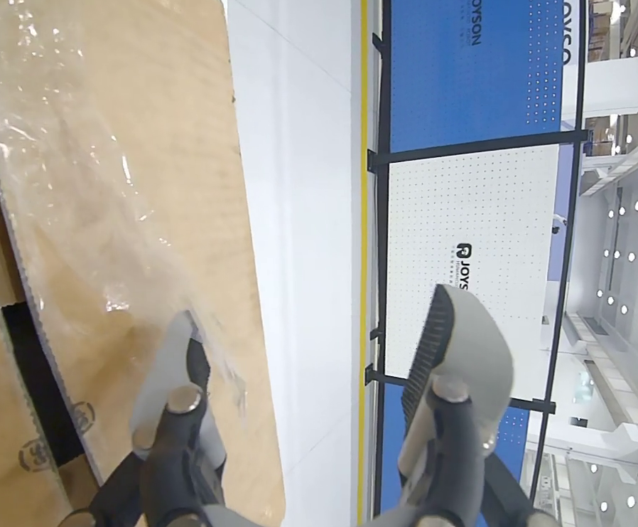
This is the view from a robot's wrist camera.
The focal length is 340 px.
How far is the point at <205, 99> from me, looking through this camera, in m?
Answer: 0.165 m.
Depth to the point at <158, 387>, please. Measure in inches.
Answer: 3.8 in.
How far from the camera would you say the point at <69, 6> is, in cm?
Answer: 11.4 cm.
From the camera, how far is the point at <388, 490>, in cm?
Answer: 245.9 cm.
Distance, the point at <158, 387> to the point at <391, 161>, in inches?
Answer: 94.7 in.
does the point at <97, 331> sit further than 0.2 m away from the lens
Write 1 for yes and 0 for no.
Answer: 0
